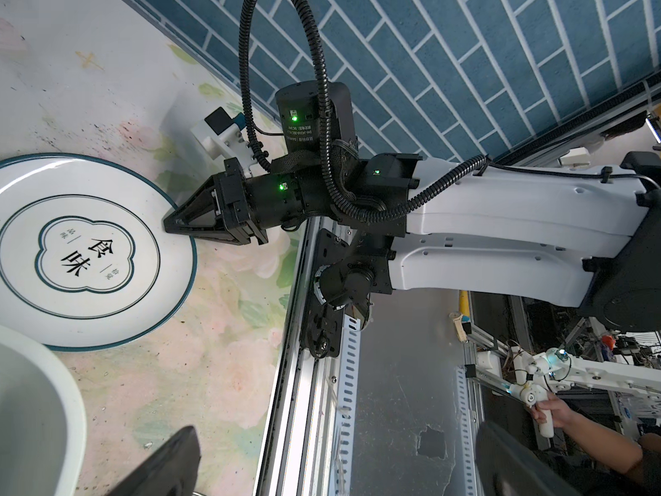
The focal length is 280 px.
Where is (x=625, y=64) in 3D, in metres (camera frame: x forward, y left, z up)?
(0.463, -0.465, 0.268)

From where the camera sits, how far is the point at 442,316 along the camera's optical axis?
693mm

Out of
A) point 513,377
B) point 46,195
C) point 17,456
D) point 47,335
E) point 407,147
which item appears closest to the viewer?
point 17,456

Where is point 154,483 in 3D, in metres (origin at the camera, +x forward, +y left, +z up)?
(0.067, 0.044, -0.055)

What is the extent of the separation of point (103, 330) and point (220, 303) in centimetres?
11.5

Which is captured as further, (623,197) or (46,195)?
(46,195)

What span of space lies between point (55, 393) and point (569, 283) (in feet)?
1.336

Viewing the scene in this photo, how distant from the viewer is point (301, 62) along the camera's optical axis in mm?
513

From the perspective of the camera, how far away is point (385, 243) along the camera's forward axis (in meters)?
0.308

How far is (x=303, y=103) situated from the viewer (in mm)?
268

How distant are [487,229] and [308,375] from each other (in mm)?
293

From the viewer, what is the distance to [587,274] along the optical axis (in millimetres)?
245

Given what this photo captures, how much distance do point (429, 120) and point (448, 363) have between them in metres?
0.497

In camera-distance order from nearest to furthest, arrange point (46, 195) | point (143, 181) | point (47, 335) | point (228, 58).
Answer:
point (47, 335)
point (46, 195)
point (143, 181)
point (228, 58)

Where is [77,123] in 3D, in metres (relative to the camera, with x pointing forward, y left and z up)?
(0.322, 0.271, 0.124)

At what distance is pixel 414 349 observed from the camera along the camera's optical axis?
1.885 feet

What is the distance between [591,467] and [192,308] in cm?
115.3

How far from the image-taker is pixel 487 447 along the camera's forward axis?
7.9cm

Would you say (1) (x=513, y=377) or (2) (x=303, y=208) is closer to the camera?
(2) (x=303, y=208)

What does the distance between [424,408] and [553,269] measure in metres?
0.393

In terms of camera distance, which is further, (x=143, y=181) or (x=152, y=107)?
(x=152, y=107)

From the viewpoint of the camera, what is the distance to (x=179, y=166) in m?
0.380

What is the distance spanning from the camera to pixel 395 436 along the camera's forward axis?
1.515 ft
